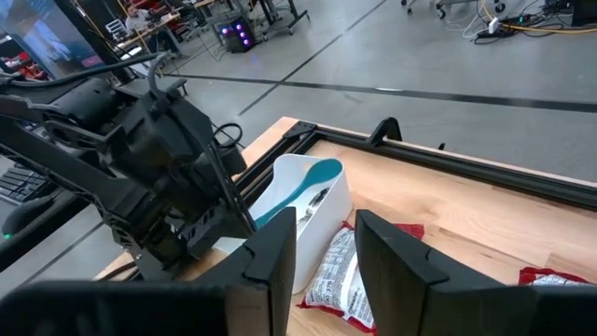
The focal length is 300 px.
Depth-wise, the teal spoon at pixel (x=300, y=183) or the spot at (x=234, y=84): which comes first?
It looks like the teal spoon at pixel (x=300, y=183) is nearer.
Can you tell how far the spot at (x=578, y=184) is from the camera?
Approximately 0.36 m.
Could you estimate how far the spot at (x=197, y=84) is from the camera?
Roughly 4.40 m.
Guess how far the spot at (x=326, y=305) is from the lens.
Maybe 0.35 m.
